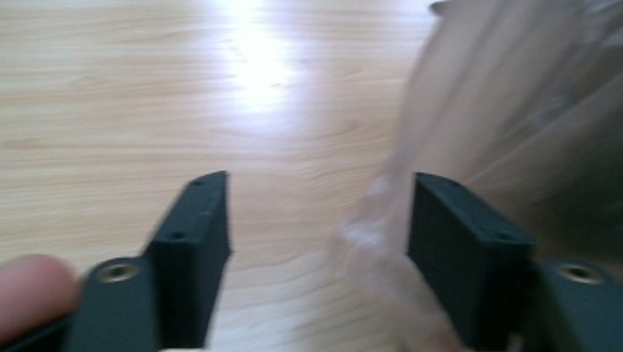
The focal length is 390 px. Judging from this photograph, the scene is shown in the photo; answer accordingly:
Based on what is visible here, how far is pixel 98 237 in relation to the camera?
17.9cm

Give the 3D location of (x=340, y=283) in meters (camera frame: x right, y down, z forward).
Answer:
(0.014, 0.052, 0.188)

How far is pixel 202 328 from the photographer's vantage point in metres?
0.07

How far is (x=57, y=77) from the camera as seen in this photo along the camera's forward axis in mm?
246

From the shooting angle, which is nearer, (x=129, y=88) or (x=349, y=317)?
(x=349, y=317)

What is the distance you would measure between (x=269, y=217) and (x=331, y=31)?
214 millimetres

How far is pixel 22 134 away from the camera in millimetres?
210

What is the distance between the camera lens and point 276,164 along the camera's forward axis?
23.1 centimetres

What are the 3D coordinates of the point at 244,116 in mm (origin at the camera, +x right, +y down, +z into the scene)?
(-44, -39, 253)

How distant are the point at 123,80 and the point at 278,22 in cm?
15.0

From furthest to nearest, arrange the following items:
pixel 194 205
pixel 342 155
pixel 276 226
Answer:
pixel 342 155 > pixel 276 226 > pixel 194 205

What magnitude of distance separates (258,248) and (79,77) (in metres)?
0.17

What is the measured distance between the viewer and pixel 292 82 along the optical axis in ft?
0.94

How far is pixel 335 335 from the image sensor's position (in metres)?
0.17

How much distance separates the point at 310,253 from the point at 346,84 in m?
0.15

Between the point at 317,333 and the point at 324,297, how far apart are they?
0.02m

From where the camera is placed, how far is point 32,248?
16.9cm

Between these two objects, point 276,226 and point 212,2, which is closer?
point 276,226

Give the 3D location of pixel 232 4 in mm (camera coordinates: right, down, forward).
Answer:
(-73, -158, 352)

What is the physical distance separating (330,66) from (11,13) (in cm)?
25.2

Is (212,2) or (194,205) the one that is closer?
(194,205)

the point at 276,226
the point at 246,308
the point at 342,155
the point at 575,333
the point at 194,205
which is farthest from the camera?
the point at 342,155

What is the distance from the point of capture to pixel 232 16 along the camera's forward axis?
33.6cm
